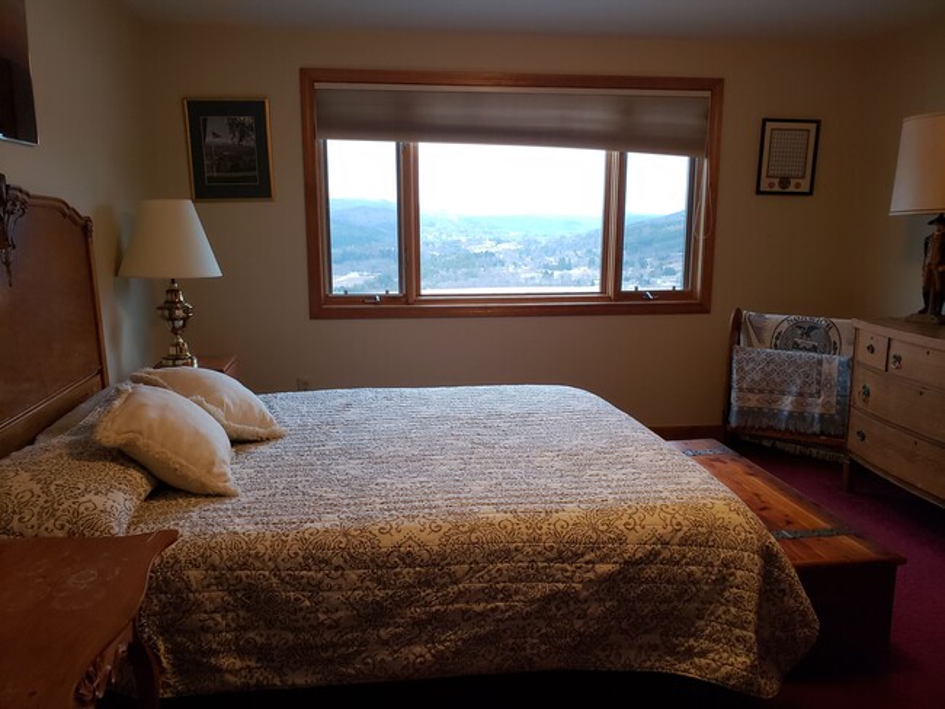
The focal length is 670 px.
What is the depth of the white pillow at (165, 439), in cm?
172.0
